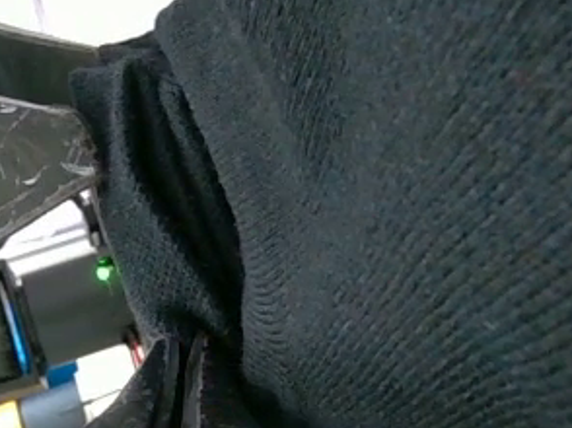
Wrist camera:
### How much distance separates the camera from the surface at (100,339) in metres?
Around 0.463 m

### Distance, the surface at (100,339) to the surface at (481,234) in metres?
Around 0.412 m

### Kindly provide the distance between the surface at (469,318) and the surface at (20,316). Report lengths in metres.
Around 0.409 m

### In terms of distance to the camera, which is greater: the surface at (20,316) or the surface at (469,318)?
The surface at (20,316)

